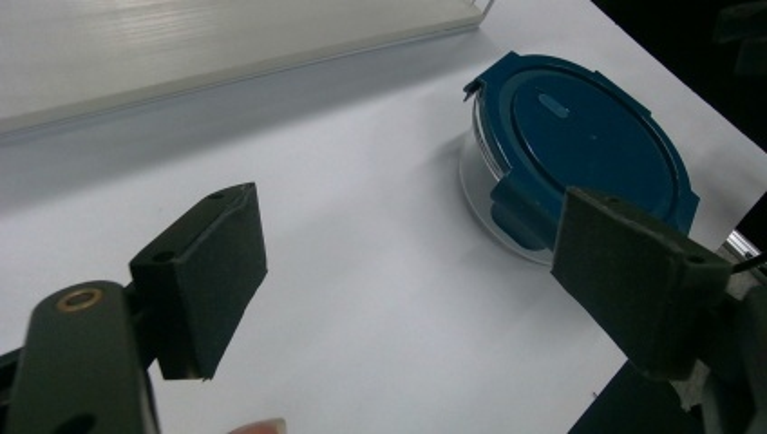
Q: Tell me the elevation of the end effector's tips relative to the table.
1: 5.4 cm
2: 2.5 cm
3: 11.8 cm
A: 3
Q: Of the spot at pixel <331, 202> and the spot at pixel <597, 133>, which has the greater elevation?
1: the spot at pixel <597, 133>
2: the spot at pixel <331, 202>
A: 1
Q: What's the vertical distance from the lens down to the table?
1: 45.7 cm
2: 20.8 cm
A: 2
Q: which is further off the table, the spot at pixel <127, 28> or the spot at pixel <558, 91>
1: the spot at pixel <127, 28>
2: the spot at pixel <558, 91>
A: 2
